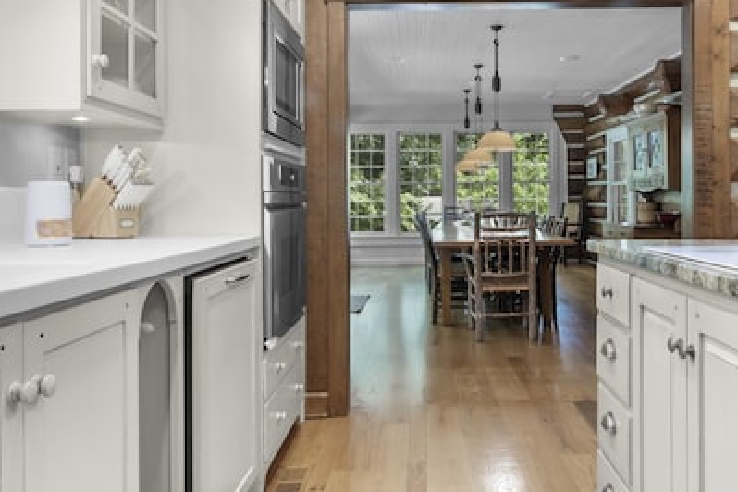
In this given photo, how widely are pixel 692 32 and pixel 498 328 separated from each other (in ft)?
9.23

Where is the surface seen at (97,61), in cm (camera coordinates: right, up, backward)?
(-80, 55, -184)

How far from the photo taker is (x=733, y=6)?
2.95 metres

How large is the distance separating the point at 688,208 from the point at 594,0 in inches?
46.9

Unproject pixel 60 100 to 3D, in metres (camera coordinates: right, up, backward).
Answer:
(-0.89, 0.42, -1.81)

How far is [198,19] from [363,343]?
2842 mm

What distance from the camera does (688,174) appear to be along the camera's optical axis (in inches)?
121

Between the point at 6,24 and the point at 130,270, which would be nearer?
the point at 130,270

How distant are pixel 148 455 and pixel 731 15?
3245 millimetres

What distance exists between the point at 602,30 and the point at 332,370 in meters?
3.96

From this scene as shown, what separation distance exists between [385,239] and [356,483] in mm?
7322

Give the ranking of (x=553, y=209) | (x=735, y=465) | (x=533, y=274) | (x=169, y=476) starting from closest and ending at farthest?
(x=735, y=465) → (x=169, y=476) → (x=533, y=274) → (x=553, y=209)

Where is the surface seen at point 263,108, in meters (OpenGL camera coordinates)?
(-0.40, 0.53, -2.33)

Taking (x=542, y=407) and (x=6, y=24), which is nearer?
(x=6, y=24)

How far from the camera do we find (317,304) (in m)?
3.15

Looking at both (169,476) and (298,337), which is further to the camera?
(298,337)

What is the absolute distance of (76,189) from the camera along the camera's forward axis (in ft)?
7.39

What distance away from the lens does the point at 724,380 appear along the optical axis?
113 cm

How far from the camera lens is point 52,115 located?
6.30 feet

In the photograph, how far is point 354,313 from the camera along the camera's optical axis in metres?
5.72

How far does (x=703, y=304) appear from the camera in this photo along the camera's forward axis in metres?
1.21

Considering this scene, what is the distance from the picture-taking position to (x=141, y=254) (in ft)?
5.05

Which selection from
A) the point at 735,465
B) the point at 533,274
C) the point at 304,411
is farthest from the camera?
the point at 533,274
